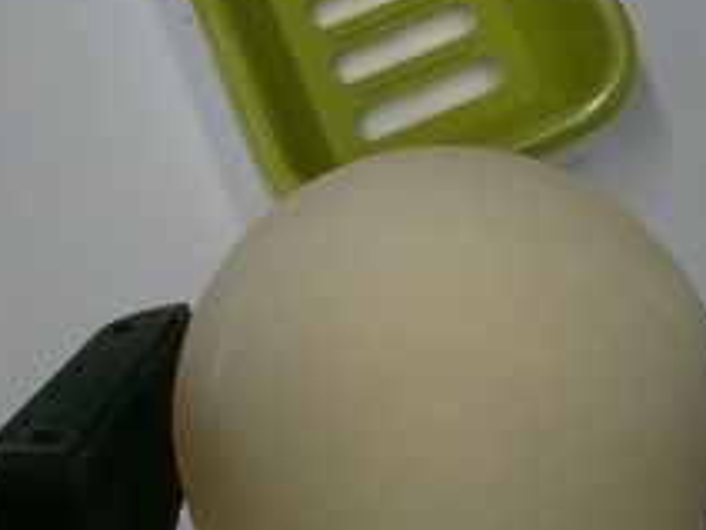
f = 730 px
Give me the range from the camera to the spot at x=561, y=251. I need it in metres. -> About 0.076 meters
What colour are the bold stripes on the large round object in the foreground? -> It has no bold stripes; it is plain cream
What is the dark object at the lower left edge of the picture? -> A gripper finger
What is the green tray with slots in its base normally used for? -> Holding a bar of soap
Which one is more distant from the lens: the spot at x=301, y=148 or the cream round soap near x=454, y=415? -> The spot at x=301, y=148
